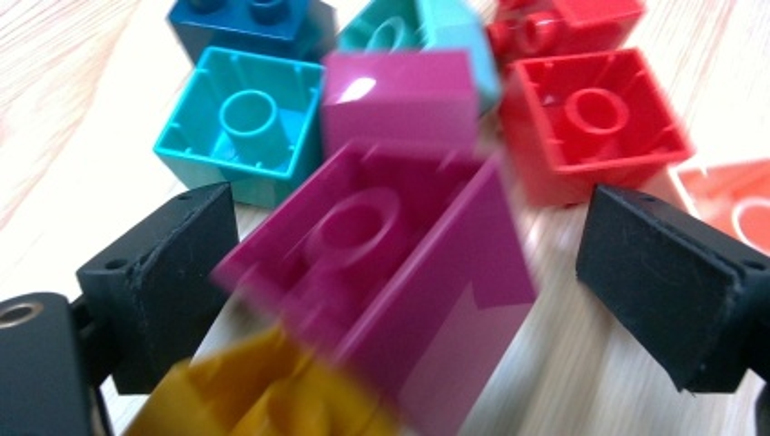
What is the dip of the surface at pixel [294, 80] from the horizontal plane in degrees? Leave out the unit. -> 73
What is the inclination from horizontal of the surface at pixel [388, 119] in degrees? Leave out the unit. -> 59
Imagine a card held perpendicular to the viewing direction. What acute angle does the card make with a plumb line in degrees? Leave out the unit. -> 67
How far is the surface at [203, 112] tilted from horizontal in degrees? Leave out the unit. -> 78
